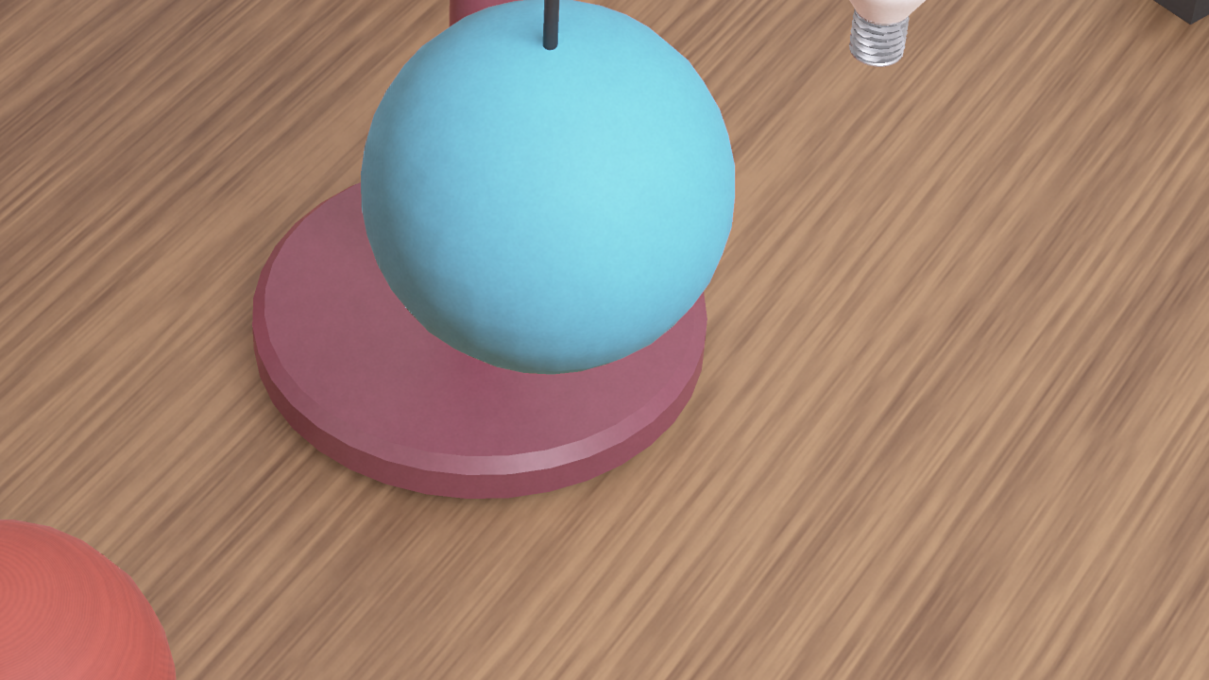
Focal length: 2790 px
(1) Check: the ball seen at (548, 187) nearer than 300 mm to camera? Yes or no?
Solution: No.
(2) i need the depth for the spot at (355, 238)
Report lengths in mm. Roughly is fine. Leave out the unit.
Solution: 684
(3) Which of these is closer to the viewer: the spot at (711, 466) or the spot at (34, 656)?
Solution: spot at (34, 656)
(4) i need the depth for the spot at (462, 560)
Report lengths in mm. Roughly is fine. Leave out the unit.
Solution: 630
